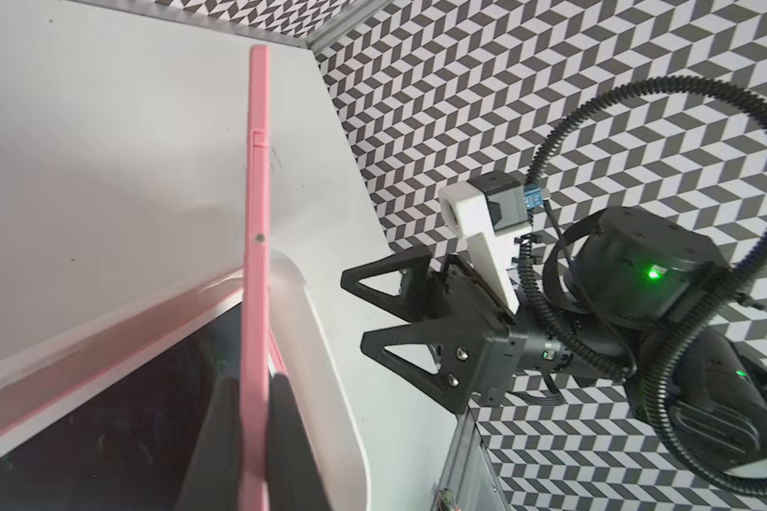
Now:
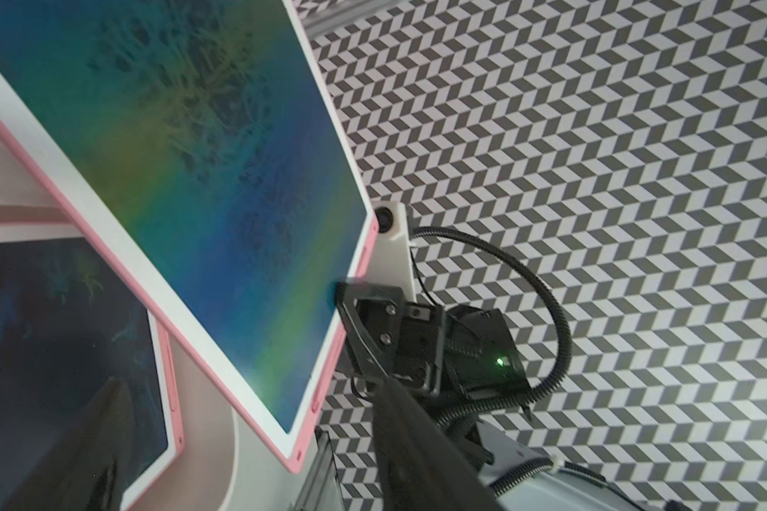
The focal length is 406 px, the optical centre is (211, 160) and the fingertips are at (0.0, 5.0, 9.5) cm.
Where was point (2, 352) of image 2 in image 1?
[163, 452]
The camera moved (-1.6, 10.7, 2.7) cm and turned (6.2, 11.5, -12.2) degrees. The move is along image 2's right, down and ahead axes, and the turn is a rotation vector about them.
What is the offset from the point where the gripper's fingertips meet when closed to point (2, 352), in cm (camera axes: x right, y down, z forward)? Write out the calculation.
In image 1: (163, 452)
Lens distortion: small, but non-square pixels can throw off triangulation
Depth by eye ≈ 22.6 cm
Right of the camera ≈ -11.7 cm
Down from the camera ≈ 10.0 cm
From the fingertips = (right, down, depth) - fingertips = (-11.7, 10.0, 22.6) - (0.0, 5.0, 9.5) = (-11.7, 5.0, 13.1) cm
Between the fingers? no
